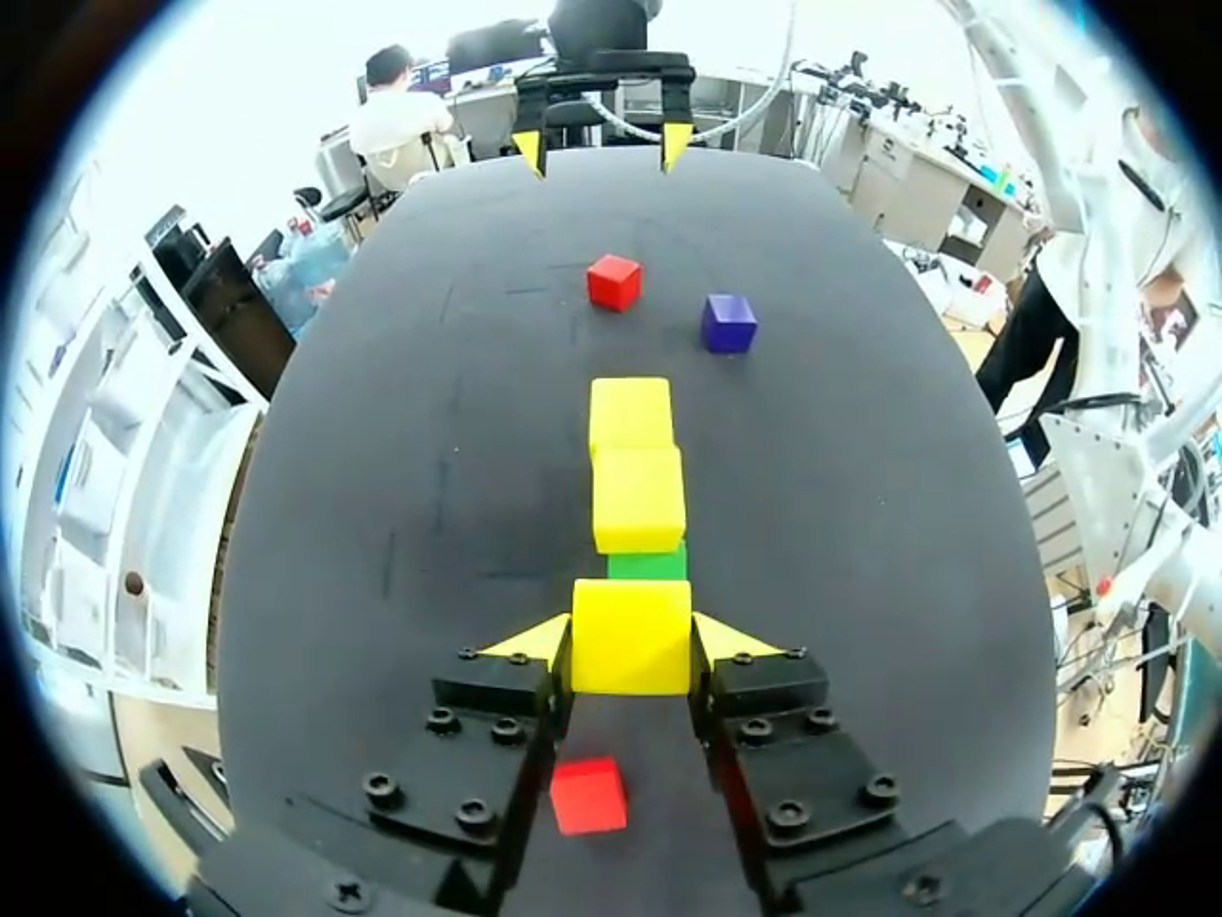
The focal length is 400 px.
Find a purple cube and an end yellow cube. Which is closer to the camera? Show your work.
Purple cube: pixel (728, 329), depth ≈ 26.2 cm
End yellow cube: pixel (631, 409), depth ≈ 14.8 cm
Comparison: 14.8 < 26.2
Answer: end yellow cube
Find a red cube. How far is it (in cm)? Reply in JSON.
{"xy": [613, 277], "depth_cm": 27.6}
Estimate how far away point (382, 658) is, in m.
0.182
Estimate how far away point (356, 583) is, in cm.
20.1
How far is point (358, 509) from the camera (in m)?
0.223
